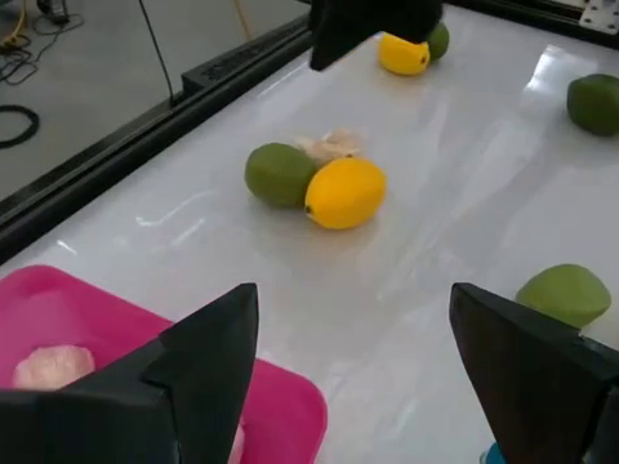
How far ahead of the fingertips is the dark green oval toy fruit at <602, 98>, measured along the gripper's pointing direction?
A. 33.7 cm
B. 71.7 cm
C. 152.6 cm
A.
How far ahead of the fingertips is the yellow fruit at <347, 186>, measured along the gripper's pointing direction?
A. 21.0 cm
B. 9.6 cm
A.
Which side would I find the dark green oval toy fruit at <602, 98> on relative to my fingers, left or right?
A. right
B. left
A.
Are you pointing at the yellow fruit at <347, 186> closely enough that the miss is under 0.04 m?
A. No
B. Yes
B.
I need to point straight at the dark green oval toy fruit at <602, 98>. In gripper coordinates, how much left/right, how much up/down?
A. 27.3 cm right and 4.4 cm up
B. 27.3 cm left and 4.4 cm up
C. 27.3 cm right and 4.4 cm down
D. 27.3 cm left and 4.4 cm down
A.
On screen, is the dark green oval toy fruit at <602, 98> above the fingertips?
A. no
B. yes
B.
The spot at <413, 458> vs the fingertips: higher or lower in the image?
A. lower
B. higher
A.
